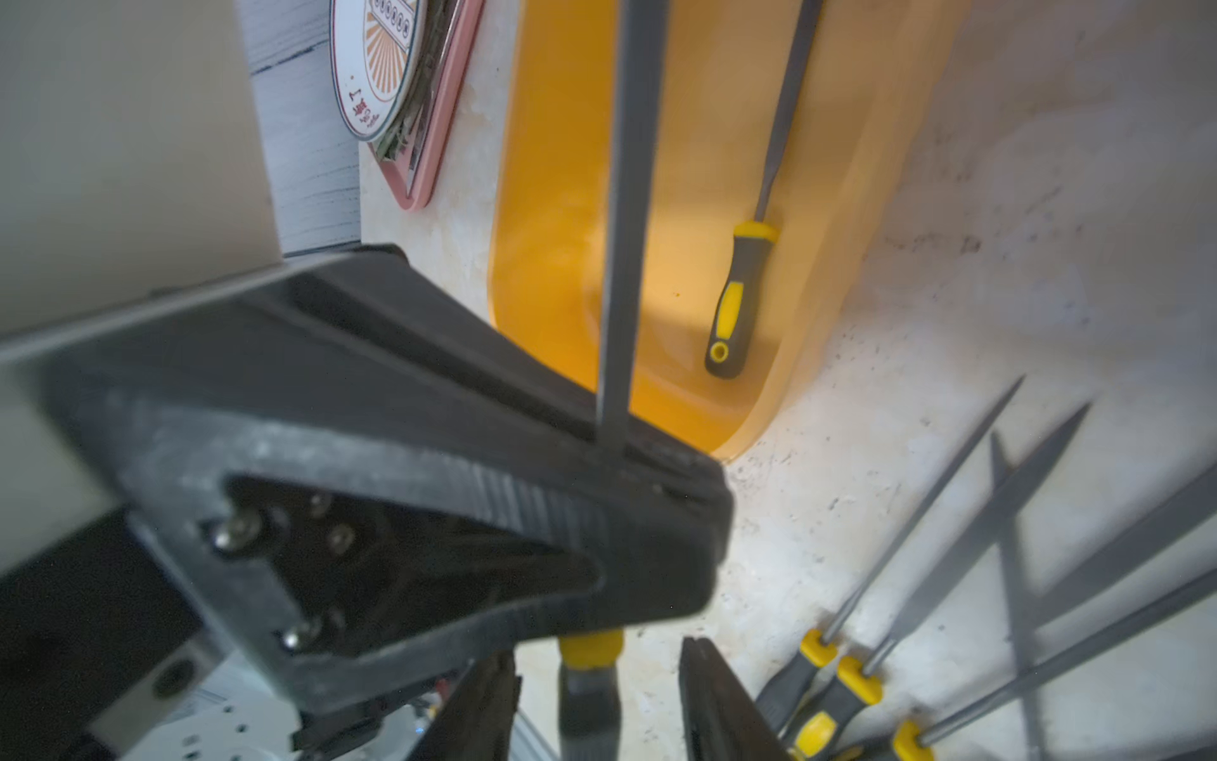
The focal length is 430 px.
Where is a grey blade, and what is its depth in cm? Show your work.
Position in the image: (1016, 493)
Edges: (892, 639), (1088, 404)
Span in pixels = sqrt((1088 - 892)^2 + (639 - 404)^2) = 306 px
Real span: about 9.9 cm
Depth = focal length * real span / span in pixels = 430 * 9.9 / 306 = 13.9 cm
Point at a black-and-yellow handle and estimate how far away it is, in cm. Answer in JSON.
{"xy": [733, 326], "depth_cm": 19.1}
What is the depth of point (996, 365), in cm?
13.7
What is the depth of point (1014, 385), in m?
0.14
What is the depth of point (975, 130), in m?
0.14
